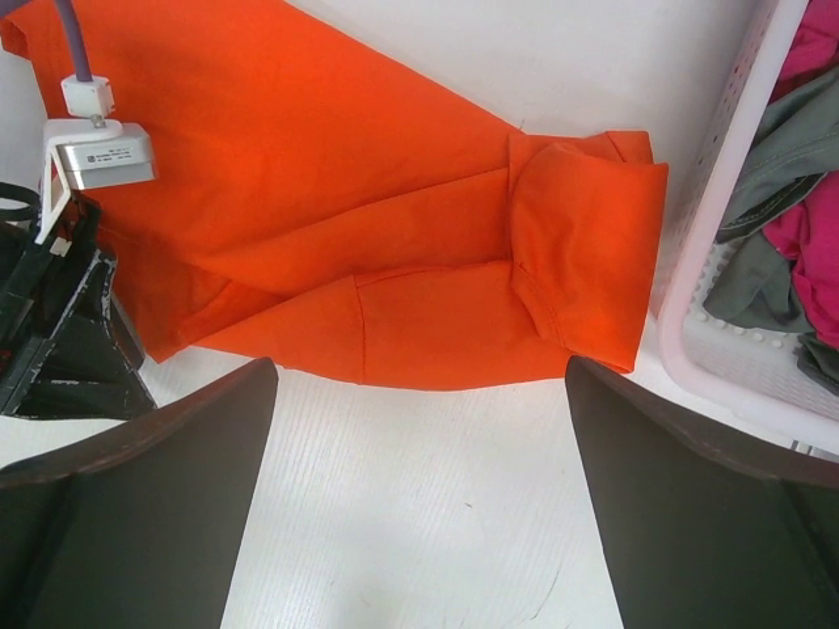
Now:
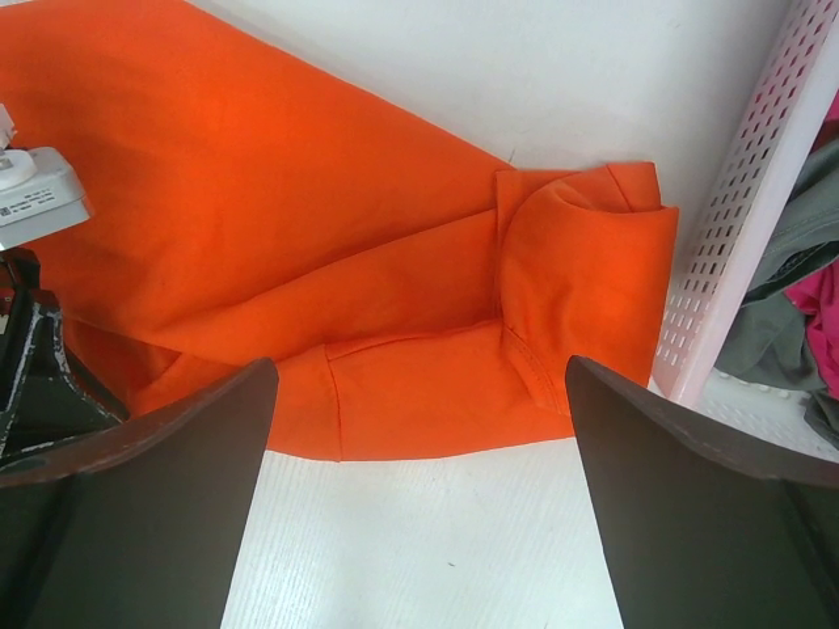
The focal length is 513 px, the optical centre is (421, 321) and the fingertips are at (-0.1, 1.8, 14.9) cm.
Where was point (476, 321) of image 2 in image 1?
[489, 260]
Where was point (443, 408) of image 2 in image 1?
[458, 337]
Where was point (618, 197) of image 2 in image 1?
[615, 157]
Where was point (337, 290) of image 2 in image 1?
[366, 228]
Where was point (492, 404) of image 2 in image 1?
[502, 337]
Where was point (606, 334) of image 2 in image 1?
[605, 272]
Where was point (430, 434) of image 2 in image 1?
[446, 362]
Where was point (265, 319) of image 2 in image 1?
[302, 251]
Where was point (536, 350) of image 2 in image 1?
[542, 284]
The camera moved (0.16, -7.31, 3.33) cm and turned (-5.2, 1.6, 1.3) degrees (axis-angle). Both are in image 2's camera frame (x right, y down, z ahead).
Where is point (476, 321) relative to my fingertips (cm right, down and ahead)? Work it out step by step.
In image 1: (489, 260)
Lens distortion: small
Without the rotation = (489, 260) rotated by (5.2, -1.6, -1.3) degrees = (473, 211)
Shift in y = 211 − 321 = -110 px
Pixels from centre = 211 − 321 = -110 px
Depth = (focal length × move down − pixels from centre × move ahead) ÷ shift = (513 × (-7.31) − (-110) × 3.33) ÷ (-110) = (-3750.03 − (-366.3)) ÷ (-110) = -3383.73 ÷ (-110) = 30.8 cm
Right of the camera = (x − centre x) × depth ÷ focal length = (476 − 421) × 30.8 ÷ 513 = 3.3 cm
Down from the camera = (y − centre y) × depth ÷ focal length = (321 − 321) × 30.8 ÷ 513 = 0.0 cm
From the fingertips = (right, down, depth) − fingertips = (3.3, 0.0, 30.8) − (-0.1, 1.8, 14.9) = (3.4, -1.8, 15.9) cm
If I closed now, would that point be between the fingertips? no
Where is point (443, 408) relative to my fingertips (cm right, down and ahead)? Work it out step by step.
In image 1: (458, 337)
Lens distortion: small
Without the rotation = (458, 337) rotated by (5.2, -1.6, -1.3) degrees = (443, 290)
Shift in y = 290 − 408 = -118 px
Pixels from centre = 290 − 321 = -31 px
Depth = (focal length × move down − pixels from centre × move ahead) ÷ shift = (513 × (-7.31) − (-31) × 3.33) ÷ (-118) = (-3750.03 − (-103.23)) ÷ (-118) = -3646.8 ÷ (-118) = 30.9 cm
Right of the camera = (x − centre x) × depth ÷ focal length = (443 − 421) × 30.9 ÷ 513 = 1.3 cm
Down from the camera = (y − centre y) × depth ÷ focal length = (408 − 321) × 30.9 ÷ 513 = 5.2 cm
From the fingertips = (right, down, depth) − fingertips = (1.3, 5.2, 30.9) − (-0.1, 1.8, 14.9) = (1.4, 3.4, 16.0) cm
If I closed now, would that point be between the fingertips? no
